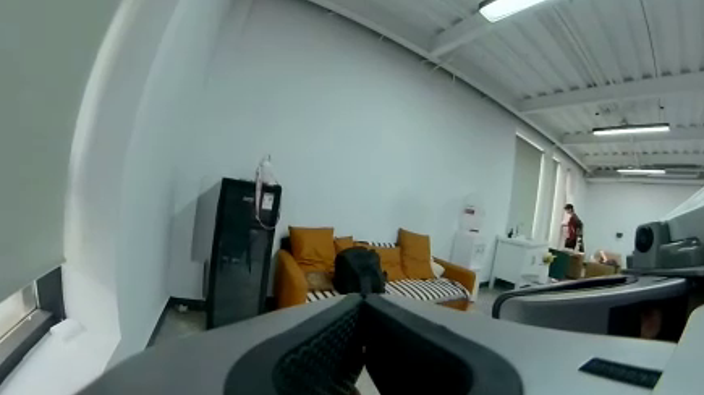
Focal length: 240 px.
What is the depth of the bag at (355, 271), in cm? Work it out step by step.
Physical size ~ 31.7 cm
Edges: (334, 271), (381, 271)
Size in pixels = 381 - 334 = 47 px
Distance = focal length * physical size / size in pixels = 240 * 31.7 / 47 = 161.9 cm
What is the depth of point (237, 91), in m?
1.66
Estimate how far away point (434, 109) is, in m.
2.55
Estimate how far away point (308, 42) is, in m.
1.91
